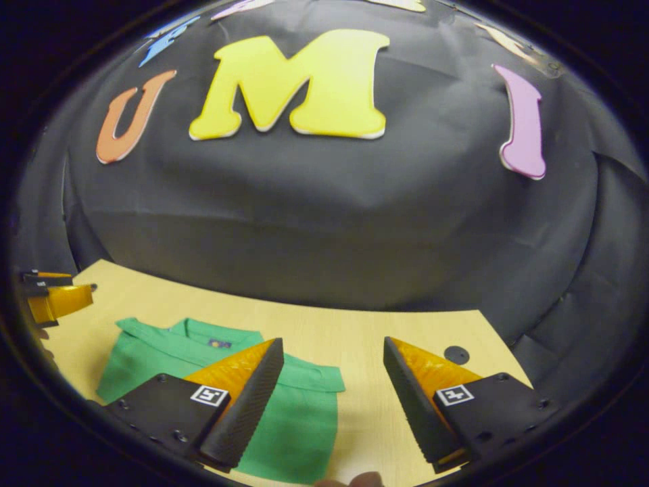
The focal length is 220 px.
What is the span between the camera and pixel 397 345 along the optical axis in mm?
123

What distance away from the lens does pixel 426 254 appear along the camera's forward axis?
0.368 m

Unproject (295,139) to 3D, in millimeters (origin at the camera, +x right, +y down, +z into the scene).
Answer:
(-48, -188, 308)

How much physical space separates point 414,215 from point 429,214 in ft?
0.091

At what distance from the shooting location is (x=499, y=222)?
32.2 cm

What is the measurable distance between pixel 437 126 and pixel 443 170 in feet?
0.296

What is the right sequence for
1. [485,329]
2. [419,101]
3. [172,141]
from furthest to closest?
[485,329] → [172,141] → [419,101]

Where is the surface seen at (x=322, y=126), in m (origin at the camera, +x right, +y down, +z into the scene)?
(-0.005, -0.211, 0.298)

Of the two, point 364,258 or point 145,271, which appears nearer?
point 364,258

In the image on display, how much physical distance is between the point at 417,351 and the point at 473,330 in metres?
0.381

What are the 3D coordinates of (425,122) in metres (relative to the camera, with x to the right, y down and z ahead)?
(0.163, -0.229, 0.275)

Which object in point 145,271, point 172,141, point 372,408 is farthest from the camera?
point 145,271

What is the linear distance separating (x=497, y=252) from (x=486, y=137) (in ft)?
0.871

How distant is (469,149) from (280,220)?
1.183ft

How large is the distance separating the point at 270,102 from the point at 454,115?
1.032ft

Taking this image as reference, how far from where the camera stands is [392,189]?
32.4 centimetres

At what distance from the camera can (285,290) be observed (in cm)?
42.6

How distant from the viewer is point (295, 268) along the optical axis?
401 mm

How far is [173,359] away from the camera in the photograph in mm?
230

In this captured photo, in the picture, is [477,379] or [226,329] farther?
[226,329]

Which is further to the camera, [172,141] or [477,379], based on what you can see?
[172,141]

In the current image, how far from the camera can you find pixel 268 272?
409mm

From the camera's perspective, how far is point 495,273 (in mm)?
369
